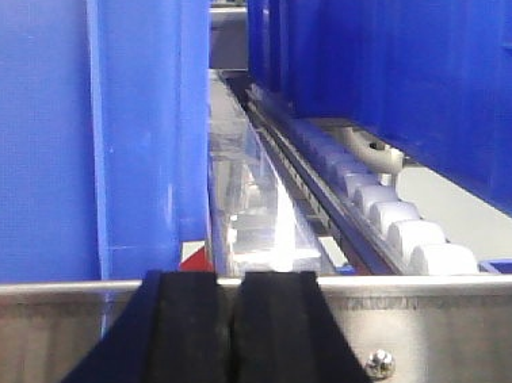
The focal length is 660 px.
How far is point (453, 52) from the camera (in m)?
0.387
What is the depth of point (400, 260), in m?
0.347
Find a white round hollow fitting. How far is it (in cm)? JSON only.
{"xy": [446, 259], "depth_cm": 31.2}
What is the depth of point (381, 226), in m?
0.389
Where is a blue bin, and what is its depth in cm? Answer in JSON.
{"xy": [4, 52], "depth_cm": 20.9}
